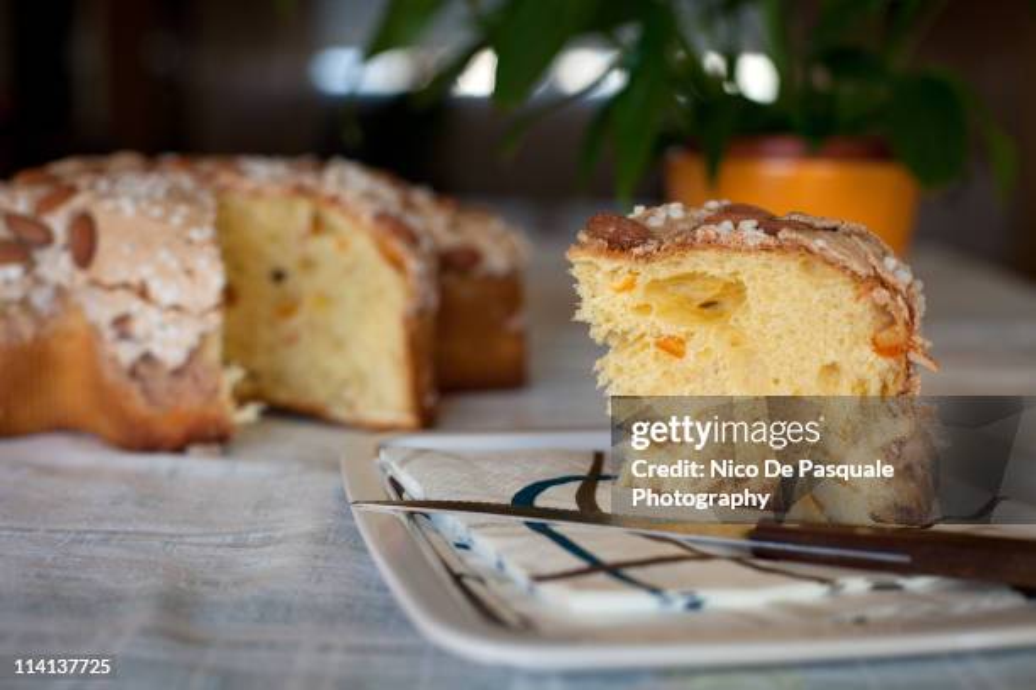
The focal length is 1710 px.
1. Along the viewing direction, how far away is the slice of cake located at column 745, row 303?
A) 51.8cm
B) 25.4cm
A) 51.8cm
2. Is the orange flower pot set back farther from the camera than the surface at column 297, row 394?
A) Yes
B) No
A) Yes
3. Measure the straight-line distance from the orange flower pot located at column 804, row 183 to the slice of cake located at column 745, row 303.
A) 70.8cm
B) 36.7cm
B) 36.7cm
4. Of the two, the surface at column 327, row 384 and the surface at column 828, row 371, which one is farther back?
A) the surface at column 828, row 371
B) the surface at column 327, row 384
B) the surface at column 327, row 384
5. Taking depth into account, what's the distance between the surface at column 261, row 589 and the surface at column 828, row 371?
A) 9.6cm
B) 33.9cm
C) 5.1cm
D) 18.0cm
D) 18.0cm
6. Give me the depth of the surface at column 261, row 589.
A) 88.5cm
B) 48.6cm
B) 48.6cm
